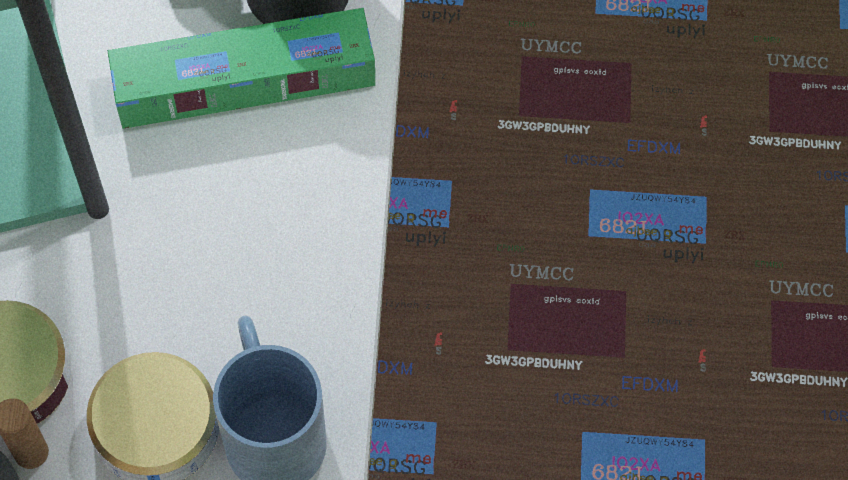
(1) need distance the box at (242, 67) to the can at (153, 418)
I need it in centimetres.
Solution: 26 centimetres
(2) need distance the mug at (270, 411) to the cylinder at (22, 434)
I need it in centimetres.
Solution: 17 centimetres
(3) need distance the point at (552, 26) to the point at (508, 138)
I need it in centimetres.
Solution: 16 centimetres
(4) need distance the point at (181, 75) to the point at (253, 388)
I need it in centimetres.
Solution: 24 centimetres
(5) need distance the point at (390, 327) to the point at (493, 44)
I need it in centimetres.
Solution: 38 centimetres
(6) How far is the can at (153, 418) from where the picture was taken? I need it in centimetres.
Solution: 128 centimetres
